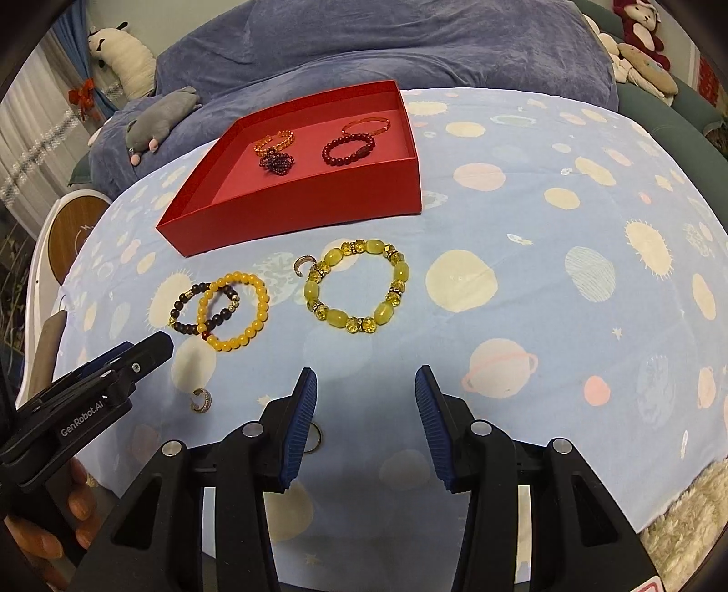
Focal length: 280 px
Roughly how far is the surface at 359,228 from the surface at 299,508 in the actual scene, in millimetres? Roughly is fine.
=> 196 mm
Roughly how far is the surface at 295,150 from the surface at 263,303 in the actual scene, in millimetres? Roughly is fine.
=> 227 mm
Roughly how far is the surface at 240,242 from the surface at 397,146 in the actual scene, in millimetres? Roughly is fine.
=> 188 mm
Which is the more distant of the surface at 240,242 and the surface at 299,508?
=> the surface at 240,242
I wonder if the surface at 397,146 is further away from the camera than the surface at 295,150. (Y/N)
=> N
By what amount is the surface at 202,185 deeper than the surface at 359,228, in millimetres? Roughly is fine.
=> 57 mm
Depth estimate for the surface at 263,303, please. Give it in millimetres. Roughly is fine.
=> 191 mm
